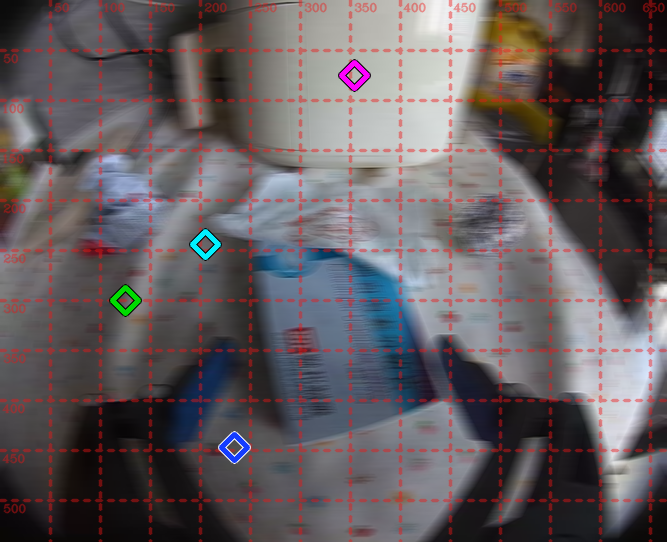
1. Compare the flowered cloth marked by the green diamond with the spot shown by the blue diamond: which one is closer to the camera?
Looks like the spot shown by the blue diamond.
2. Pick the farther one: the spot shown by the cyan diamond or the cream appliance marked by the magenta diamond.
My answer is the spot shown by the cyan diamond.
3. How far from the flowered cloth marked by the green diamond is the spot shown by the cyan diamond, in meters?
Somewhere around 0.068 meters.
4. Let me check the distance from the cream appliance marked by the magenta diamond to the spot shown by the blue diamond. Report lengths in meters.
I'd say 0.214 meters.
